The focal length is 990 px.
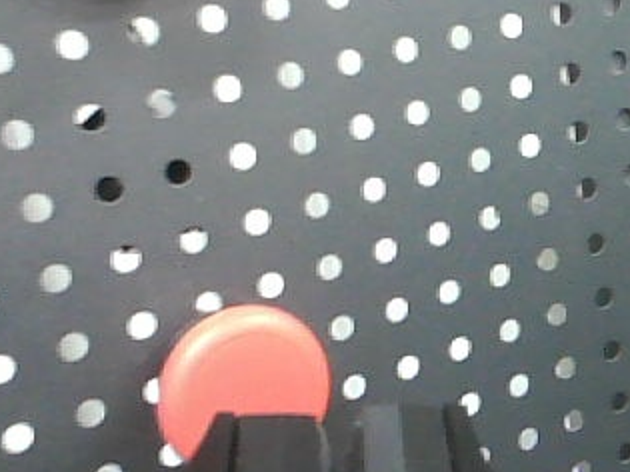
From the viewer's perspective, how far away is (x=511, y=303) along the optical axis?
0.27 m

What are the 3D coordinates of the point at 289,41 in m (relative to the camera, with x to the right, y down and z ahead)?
(-0.006, -0.046, 0.233)

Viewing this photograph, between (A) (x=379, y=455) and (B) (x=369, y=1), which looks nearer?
(A) (x=379, y=455)

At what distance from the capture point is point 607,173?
27.4 centimetres

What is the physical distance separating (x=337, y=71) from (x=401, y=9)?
0.076 ft

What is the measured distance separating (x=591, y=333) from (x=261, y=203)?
0.11m

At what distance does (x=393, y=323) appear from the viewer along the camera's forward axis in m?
0.25

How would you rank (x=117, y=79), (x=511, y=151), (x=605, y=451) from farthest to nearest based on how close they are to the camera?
(x=605, y=451)
(x=511, y=151)
(x=117, y=79)

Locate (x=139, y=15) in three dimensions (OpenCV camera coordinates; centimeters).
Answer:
(-3.9, -4.9, 21.8)

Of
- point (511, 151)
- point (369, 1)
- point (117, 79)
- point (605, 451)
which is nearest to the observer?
point (117, 79)

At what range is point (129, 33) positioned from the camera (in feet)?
0.71

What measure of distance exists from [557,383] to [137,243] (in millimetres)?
127

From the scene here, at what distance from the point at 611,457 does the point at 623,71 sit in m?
0.11

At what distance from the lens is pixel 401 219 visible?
0.25m

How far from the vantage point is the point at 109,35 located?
21.6 centimetres

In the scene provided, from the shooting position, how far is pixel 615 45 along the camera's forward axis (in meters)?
0.27

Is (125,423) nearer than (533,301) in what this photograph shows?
Yes

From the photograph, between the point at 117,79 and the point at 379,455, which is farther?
the point at 117,79

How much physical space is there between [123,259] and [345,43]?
74mm

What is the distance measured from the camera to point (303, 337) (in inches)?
8.85

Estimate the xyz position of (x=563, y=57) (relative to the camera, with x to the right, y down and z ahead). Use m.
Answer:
(0.067, -0.048, 0.266)

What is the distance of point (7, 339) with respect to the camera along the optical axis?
0.706 feet

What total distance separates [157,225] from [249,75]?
1.61 inches
